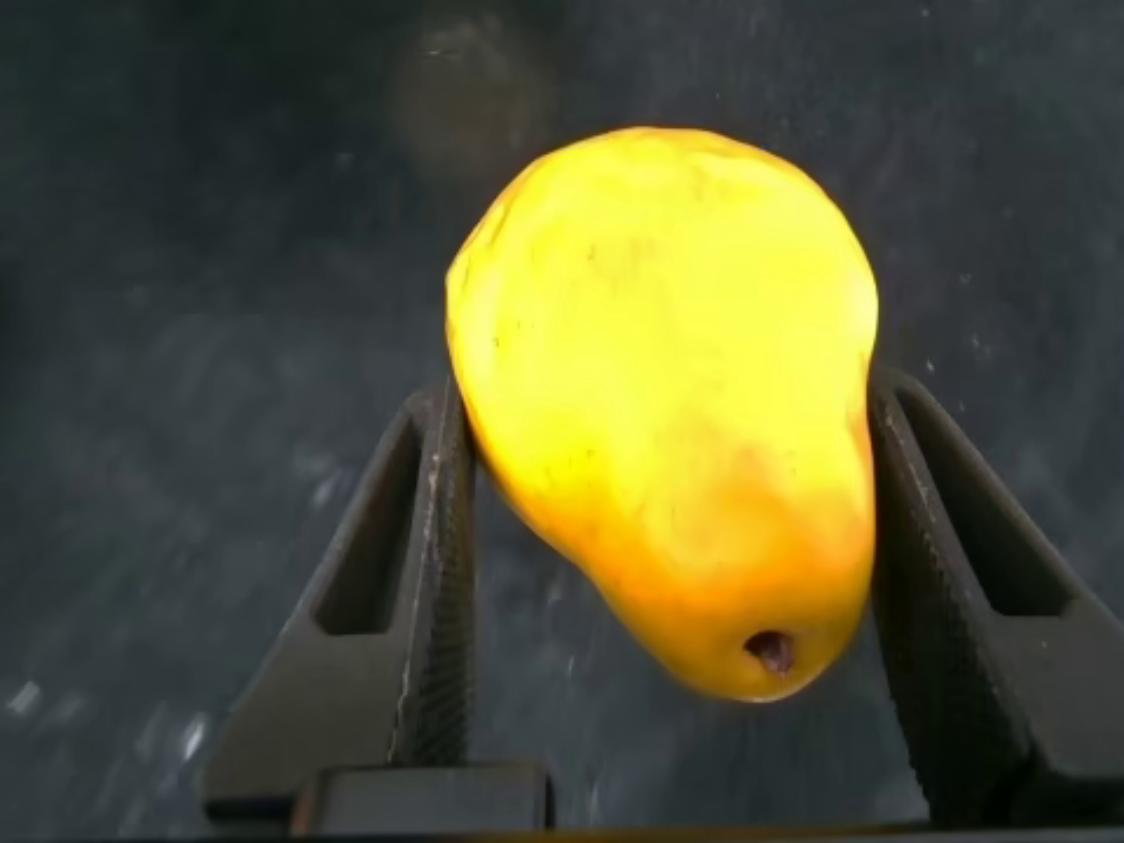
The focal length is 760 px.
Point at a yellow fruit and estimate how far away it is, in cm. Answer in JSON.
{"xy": [663, 305], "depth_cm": 8.9}
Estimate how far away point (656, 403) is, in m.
0.084
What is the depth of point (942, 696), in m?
0.080
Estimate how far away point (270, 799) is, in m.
0.061
